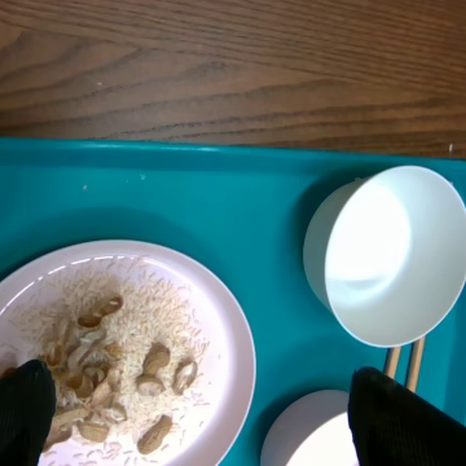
(1) To move the plate at pixel (152, 273) toward the middle of the image, do I slide it right or left?
Solution: right
(2) Which side border of the image, right or left, has more space between it and the teal serving tray at pixel (27, 196)?
Solution: right
(3) Which side of the frame, left or right, holds the teal serving tray at pixel (27, 196)?
Solution: left
